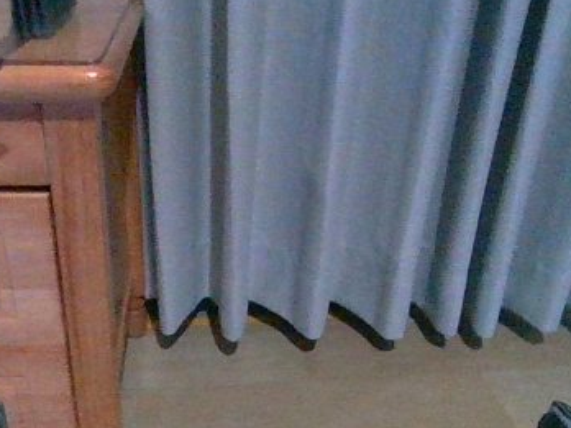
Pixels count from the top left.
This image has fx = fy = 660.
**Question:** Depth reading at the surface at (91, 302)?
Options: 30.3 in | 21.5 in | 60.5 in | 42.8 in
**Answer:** 21.5 in

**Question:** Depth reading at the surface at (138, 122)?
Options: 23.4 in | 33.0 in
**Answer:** 33.0 in

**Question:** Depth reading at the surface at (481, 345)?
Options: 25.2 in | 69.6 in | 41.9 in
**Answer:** 41.9 in

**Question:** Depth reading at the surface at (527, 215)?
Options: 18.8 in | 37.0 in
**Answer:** 37.0 in

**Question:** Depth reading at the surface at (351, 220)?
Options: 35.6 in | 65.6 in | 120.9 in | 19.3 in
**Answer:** 35.6 in

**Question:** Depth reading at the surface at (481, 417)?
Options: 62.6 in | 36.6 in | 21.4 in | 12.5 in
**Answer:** 36.6 in

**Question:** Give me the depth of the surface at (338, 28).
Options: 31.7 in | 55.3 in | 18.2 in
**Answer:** 31.7 in

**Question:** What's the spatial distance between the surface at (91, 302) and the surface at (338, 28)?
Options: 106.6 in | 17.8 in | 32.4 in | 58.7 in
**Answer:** 17.8 in

